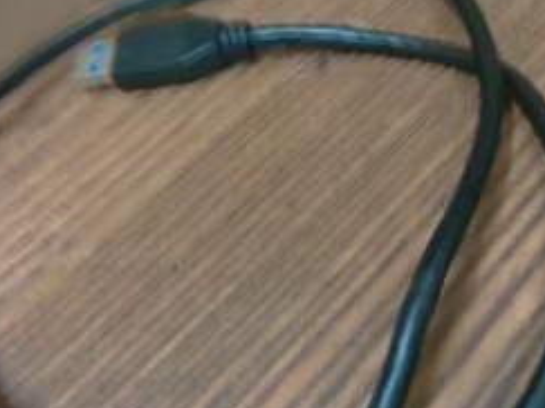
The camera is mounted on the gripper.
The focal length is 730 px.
- Please tell me the depth of the silvery plug at (x=140, y=54) as seen from the camera.
[a] 185 mm [b] 308 mm [c] 514 mm [d] 857 mm
- a
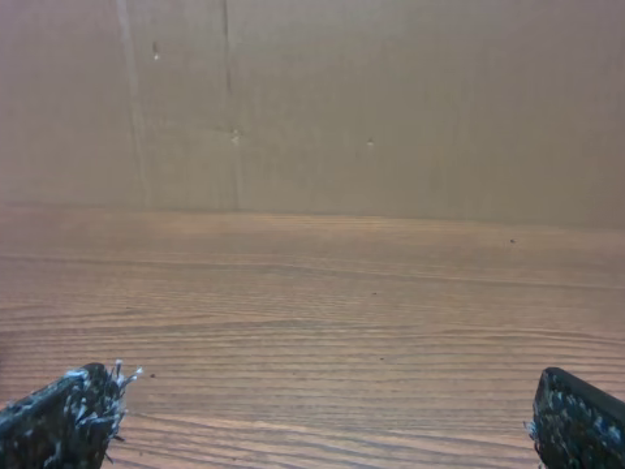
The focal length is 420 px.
- Please tell me the depth of the surface at (x=500, y=325) as seen from the camera.
[a] 193 mm [b] 391 mm
- b
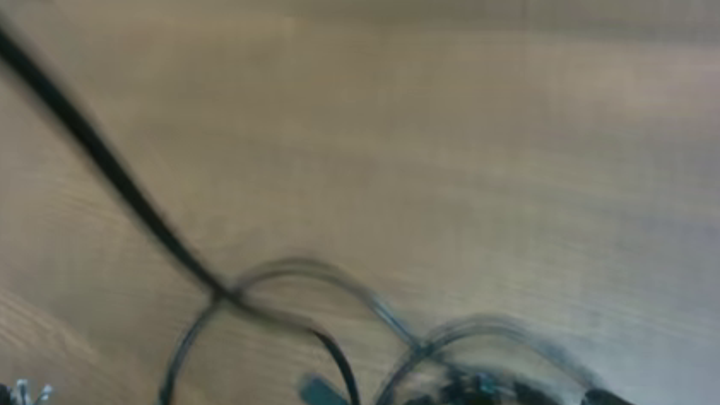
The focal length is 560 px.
- Please tell me the depth of the knot at (x=457, y=400) as seen from the camera.
[a] 306 mm [b] 552 mm
- a
